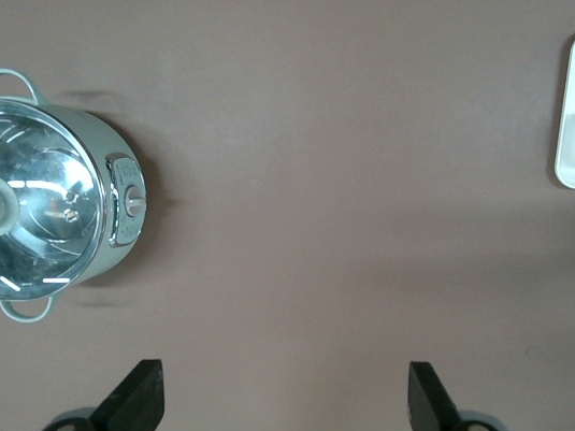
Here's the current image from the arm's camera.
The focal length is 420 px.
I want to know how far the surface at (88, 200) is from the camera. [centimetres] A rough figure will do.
57 centimetres
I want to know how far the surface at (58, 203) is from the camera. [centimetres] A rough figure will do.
58 centimetres
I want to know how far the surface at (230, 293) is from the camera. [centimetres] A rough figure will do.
65 centimetres
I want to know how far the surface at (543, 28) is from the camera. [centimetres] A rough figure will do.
56 centimetres
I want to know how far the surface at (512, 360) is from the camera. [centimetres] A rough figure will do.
62 centimetres
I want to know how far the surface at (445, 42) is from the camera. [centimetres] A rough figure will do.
58 centimetres
